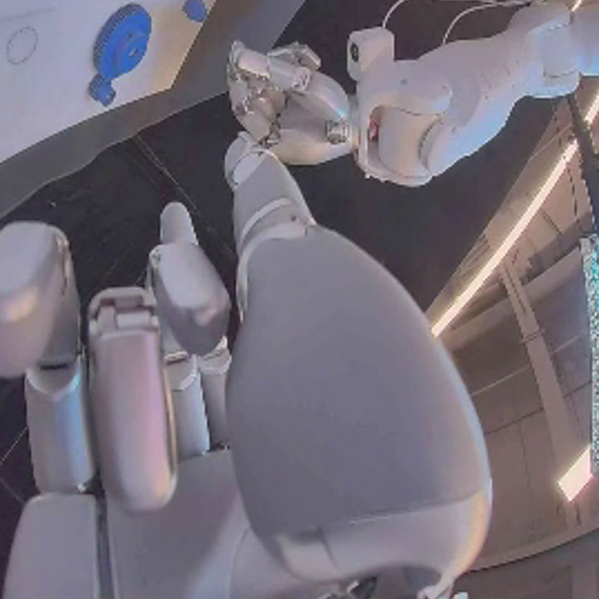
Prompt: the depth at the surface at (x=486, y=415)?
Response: about 2404 mm

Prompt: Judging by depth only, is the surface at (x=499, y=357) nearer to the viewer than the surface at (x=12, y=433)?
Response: no

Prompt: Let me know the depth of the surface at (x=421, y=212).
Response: about 1119 mm

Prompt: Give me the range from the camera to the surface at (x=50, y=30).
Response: about 118 mm

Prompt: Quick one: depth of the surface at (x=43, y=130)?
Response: about 177 mm

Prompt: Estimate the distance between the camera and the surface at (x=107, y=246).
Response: about 631 mm

